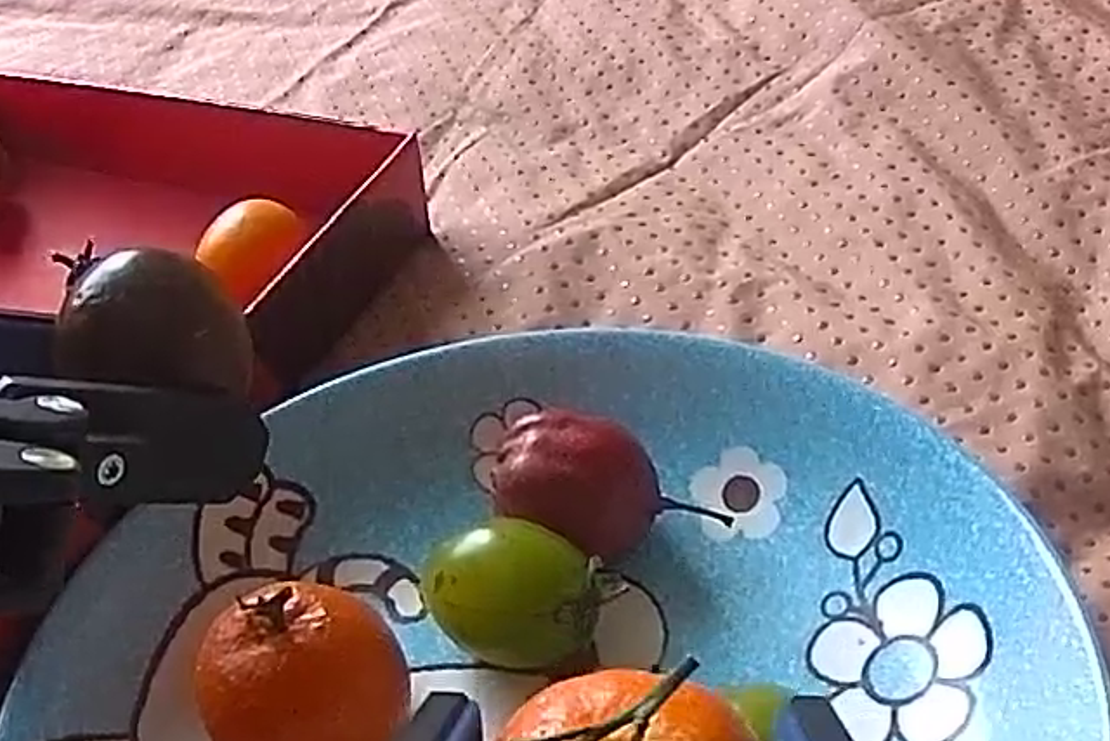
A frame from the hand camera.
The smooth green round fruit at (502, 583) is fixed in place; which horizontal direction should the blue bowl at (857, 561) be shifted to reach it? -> left
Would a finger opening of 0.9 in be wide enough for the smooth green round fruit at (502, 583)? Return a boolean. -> false
